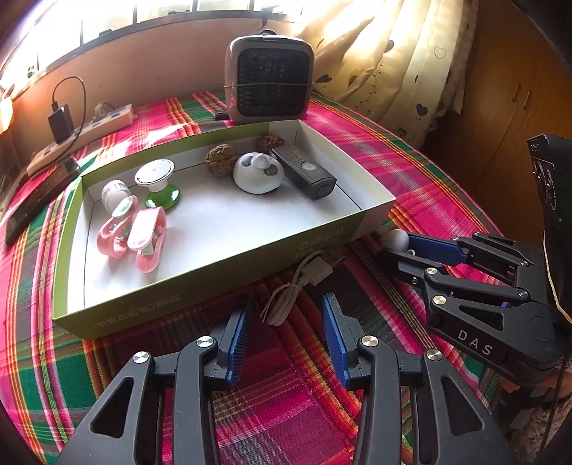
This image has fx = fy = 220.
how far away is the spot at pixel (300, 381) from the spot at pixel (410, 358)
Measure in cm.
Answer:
6.1 cm
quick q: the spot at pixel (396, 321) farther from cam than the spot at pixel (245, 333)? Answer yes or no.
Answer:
yes
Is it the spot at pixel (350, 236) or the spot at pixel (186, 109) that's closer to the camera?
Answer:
the spot at pixel (350, 236)
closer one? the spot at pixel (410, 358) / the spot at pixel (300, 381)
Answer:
the spot at pixel (410, 358)
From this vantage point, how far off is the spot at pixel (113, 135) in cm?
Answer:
25.0 cm
